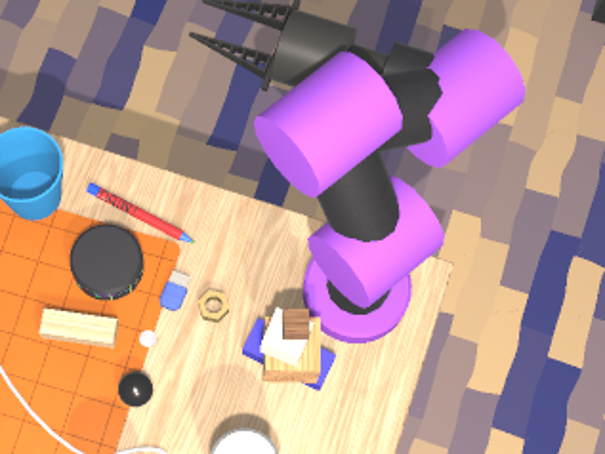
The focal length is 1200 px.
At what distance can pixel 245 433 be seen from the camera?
1238 mm

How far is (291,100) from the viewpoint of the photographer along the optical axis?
1097 millimetres

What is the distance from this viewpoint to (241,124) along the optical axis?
7.415 ft

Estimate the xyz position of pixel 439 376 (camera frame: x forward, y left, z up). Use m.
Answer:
(2.126, -0.239, -0.262)

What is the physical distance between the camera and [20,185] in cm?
142.1

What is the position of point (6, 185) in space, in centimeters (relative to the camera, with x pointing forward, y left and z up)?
(140.3, 35.0, 4.9)

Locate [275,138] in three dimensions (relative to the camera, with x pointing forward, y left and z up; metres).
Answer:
(1.107, 0.025, 0.081)

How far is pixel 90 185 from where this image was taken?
1421 mm

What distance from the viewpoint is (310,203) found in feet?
7.28

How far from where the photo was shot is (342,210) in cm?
116.1

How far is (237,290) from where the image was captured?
140.4 cm

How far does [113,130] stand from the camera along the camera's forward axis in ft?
7.35
